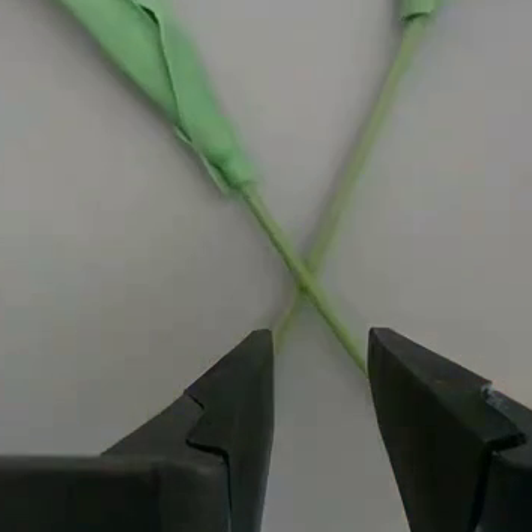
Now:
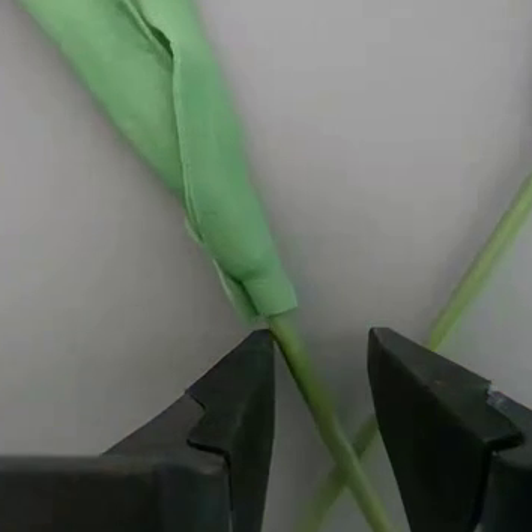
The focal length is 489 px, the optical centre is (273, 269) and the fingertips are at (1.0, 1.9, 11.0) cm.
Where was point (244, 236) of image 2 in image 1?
[217, 135]
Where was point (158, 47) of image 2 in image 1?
[146, 17]
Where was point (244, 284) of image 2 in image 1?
[220, 167]
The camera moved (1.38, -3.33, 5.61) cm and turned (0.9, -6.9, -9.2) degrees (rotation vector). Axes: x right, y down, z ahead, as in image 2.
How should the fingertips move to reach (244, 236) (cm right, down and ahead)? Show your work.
In image 1: (217, 135)
Lens distortion: small
With the camera's turn undone = (217, 135) rotated by (-0.9, 6.9, 9.2) degrees = (297, 141)
Parallax in y = 141 - 236 = -95 px
Pixels from centre = 141 - 269 = -128 px
Depth = (focal length * move down - pixels from centre * move ahead) / parallax = (489 * (-3.33) - (-128) * 5.61) / (-95) = (-1628.37 - (-718.08)) / (-95) = -910.29 / (-95) = 9.6 cm
Right of the camera = (x - centre x) * depth / focal length = (244 - 273) * 9.6 / 489 = -0.6 cm
Down from the camera = (y - centre y) * depth / focal length = (236 - 269) * 9.6 / 489 = -0.6 cm
From the fingertips = (right, down, depth) - fingertips = (-0.6, -0.6, 9.6) - (1.0, 1.9, 11.0) = (-1.6, -2.5, -1.4) cm
Would closing now pinch that exact spot? no
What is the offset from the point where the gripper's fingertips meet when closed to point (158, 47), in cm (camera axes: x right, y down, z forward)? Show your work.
In image 1: (146, 17)
Lens distortion: small
With the camera's turn undone = (146, 17) rotated by (-0.9, 6.9, 9.2) degrees = (248, 19)
Parallax in x = 248 - 158 = 90 px
Pixels from centre = 248 - 273 = -25 px
Depth = (focal length * move right - pixels from centre * move ahead) / parallax = (489 * 1.38 - (-25) * 5.61) / 90 = (674.82 - (-140.25)) / 90 = 815.07 / 90 = 9.1 cm
Right of the camera = (x - centre x) * depth / focal length = (158 - 273) * 9.1 / 489 = -2.1 cm
Down from the camera = (y - centre y) * depth / focal length = (47 - 269) * 9.1 / 489 = -4.1 cm
From the fingertips = (right, down, depth) - fingertips = (-2.1, -4.1, 9.1) - (1.0, 1.9, 11.0) = (-3.1, -6.0, -1.9) cm
Would closing now pinch that exact spot? no
